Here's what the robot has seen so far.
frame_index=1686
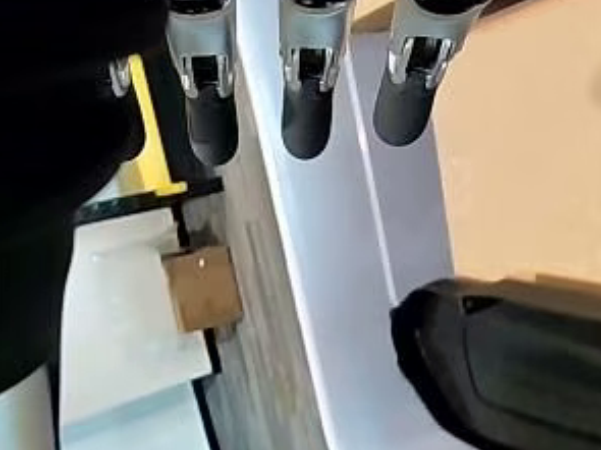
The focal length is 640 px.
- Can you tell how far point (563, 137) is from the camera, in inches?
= 13.3
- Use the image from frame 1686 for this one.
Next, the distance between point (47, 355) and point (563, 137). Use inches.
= 12.6
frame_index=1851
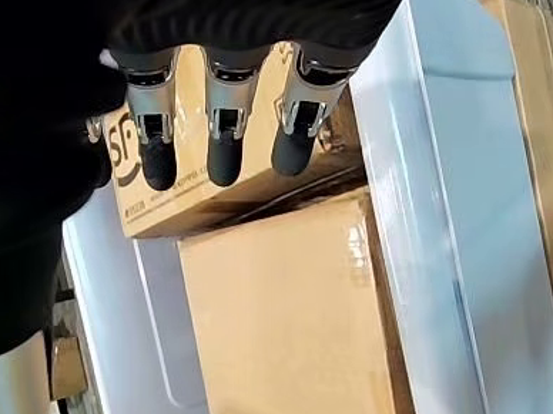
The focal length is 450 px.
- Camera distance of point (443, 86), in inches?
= 12.4
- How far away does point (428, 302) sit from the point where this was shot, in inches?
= 7.9
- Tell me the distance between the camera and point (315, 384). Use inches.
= 13.2
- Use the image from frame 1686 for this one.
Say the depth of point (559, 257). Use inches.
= 14.1
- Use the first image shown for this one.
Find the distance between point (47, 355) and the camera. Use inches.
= 2.7
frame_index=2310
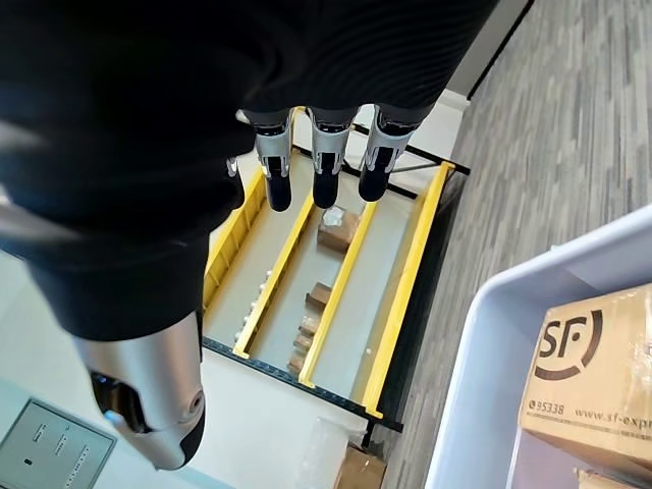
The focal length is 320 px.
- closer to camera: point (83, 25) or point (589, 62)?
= point (83, 25)
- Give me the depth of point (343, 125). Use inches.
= 5.5
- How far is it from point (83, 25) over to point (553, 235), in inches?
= 42.9
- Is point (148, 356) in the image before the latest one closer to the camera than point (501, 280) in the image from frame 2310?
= no
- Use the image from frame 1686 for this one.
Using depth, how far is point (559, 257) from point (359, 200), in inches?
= 6.2
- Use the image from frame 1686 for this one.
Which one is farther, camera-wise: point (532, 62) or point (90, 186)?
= point (532, 62)
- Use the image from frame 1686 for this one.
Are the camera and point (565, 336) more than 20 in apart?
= no
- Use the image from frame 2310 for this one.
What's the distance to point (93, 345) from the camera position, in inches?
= 2.4
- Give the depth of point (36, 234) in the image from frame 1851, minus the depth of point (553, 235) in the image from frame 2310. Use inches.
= -32.4
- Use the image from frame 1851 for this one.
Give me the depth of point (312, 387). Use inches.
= 13.4
